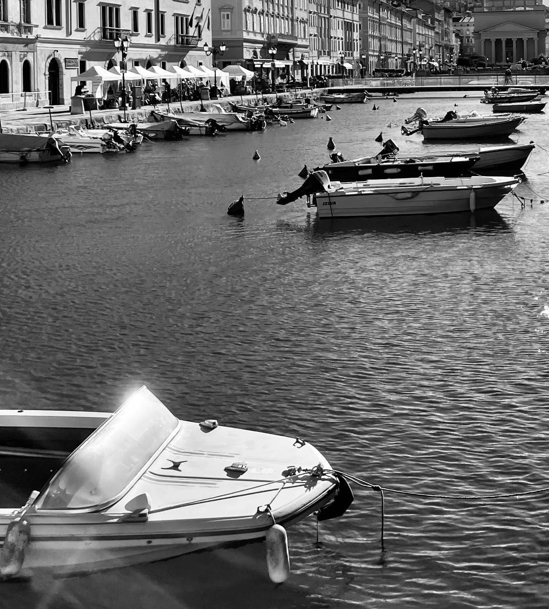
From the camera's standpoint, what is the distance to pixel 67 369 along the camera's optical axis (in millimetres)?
14910

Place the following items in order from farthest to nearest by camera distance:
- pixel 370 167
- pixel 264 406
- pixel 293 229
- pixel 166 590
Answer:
pixel 370 167 > pixel 293 229 > pixel 264 406 > pixel 166 590

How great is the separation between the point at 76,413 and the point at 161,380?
4623mm

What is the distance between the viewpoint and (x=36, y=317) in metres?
18.0

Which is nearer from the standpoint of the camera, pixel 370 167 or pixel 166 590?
pixel 166 590

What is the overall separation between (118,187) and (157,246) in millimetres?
13631

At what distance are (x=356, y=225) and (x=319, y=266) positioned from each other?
5.96 m

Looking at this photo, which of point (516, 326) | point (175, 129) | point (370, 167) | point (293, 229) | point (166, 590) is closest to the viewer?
point (166, 590)

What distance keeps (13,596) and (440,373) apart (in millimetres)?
6945

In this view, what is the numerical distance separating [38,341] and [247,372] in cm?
357

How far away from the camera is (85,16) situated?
7783 cm

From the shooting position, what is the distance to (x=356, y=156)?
163 feet

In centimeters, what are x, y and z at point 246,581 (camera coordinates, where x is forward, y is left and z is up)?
(854, 20, -203)

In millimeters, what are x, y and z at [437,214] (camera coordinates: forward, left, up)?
(28510, -4090, 2241)

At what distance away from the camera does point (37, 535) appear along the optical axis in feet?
26.2

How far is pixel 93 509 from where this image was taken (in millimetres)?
8138

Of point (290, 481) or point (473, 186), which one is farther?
point (473, 186)

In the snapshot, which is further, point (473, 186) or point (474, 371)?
point (473, 186)

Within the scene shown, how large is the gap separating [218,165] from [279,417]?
3491 centimetres

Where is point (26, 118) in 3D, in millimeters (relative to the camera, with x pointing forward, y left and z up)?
(60096, 12893, 9706)

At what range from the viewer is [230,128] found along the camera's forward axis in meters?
69.9

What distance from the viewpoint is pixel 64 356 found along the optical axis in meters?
15.6

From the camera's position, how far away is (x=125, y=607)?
8386 millimetres
